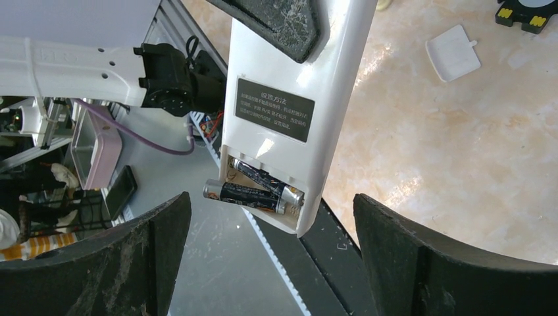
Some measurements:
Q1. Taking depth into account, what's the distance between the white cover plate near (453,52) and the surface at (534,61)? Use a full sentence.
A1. Going straight from the white cover plate near (453,52) to the surface at (534,61) covers 64 millimeters.

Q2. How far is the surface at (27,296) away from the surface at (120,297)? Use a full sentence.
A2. The Euclidean distance from the surface at (27,296) to the surface at (120,297) measures 33 millimeters.

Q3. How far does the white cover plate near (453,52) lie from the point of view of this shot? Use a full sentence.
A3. Seen from the camera, the white cover plate near (453,52) lies at a depth of 283 millimeters.

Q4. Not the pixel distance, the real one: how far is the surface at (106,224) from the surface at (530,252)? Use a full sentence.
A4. As the crow flies, the surface at (106,224) to the surface at (530,252) is 3003 millimeters.

